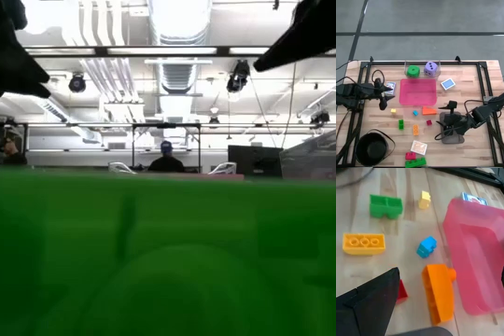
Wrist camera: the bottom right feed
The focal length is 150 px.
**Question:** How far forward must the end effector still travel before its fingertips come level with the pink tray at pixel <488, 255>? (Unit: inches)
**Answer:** 10.1 in

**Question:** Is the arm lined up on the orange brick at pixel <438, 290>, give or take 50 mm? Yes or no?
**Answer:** No

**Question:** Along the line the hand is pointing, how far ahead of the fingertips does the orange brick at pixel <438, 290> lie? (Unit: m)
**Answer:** 0.109 m

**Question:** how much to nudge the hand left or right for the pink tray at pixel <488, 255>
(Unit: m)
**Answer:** 0.110 m right

